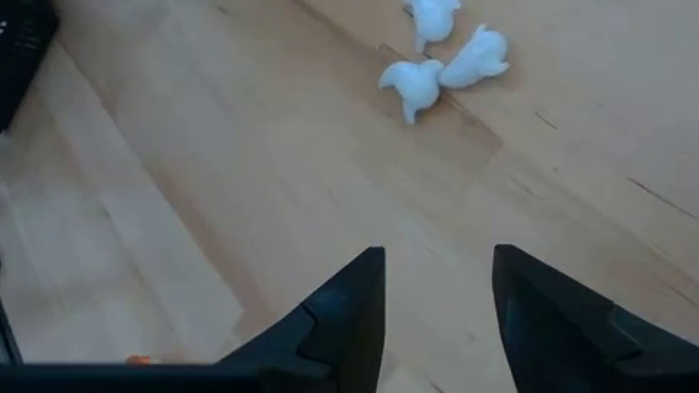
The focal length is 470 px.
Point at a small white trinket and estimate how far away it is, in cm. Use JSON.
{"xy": [409, 76], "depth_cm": 18.3}
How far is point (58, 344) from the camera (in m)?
0.318
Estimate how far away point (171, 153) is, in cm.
27.6
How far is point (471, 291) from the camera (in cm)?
17.0
